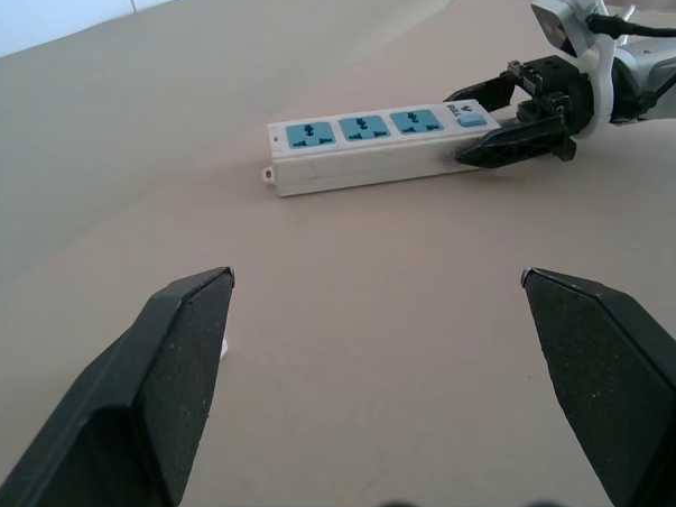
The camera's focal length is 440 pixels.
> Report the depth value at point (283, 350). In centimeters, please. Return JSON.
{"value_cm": 24}
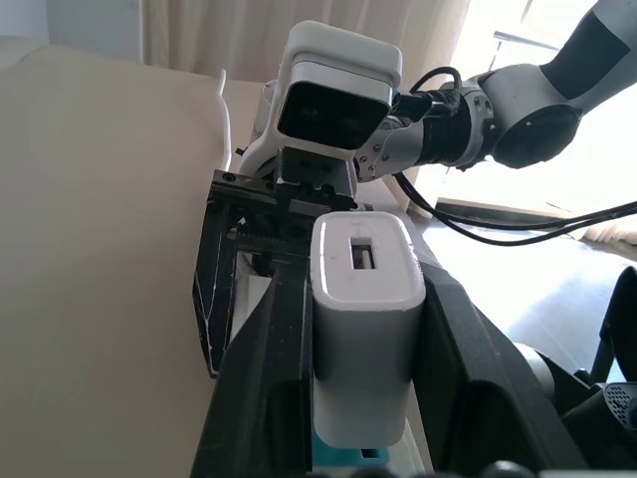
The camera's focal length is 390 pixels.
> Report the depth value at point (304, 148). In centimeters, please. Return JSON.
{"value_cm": 18}
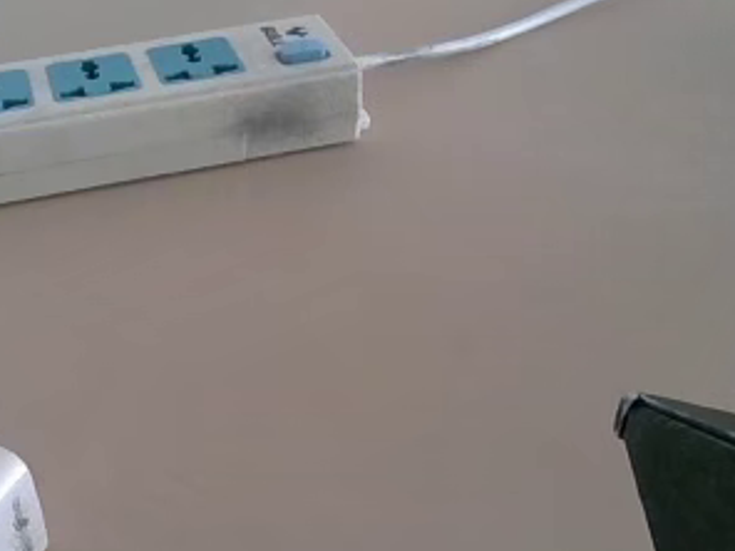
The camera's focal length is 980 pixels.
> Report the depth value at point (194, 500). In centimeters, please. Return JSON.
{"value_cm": 26}
